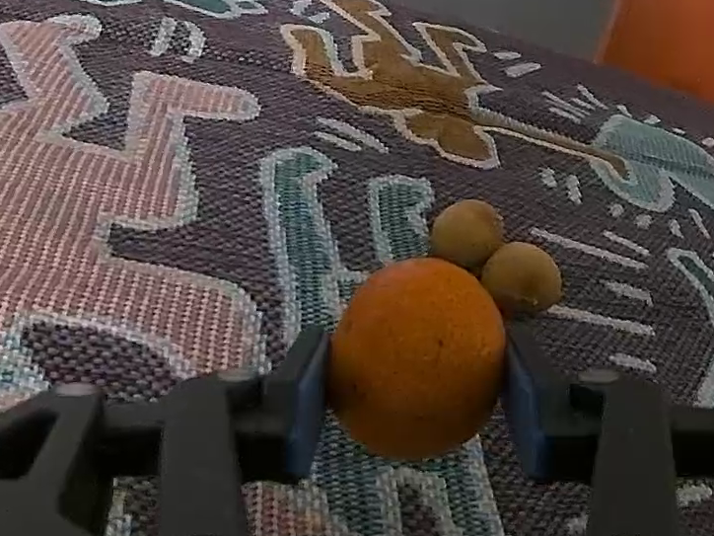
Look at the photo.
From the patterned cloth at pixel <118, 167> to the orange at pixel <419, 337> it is 17.0cm.
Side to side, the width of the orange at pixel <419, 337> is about 3.0cm.
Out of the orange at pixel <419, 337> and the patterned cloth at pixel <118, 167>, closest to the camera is the orange.
